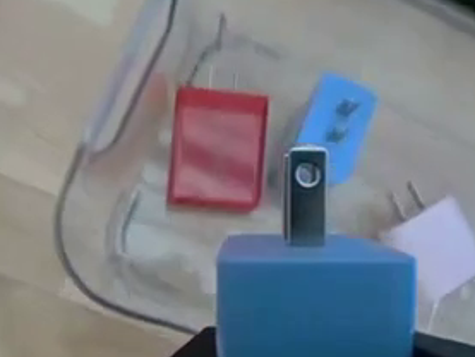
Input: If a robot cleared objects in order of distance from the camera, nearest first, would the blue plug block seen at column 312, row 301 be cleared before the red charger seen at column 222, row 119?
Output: yes
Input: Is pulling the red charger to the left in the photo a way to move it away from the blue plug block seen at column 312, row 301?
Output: yes
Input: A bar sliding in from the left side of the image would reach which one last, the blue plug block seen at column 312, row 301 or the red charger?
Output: the blue plug block
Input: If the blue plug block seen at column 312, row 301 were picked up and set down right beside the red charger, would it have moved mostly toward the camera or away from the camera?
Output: away from the camera
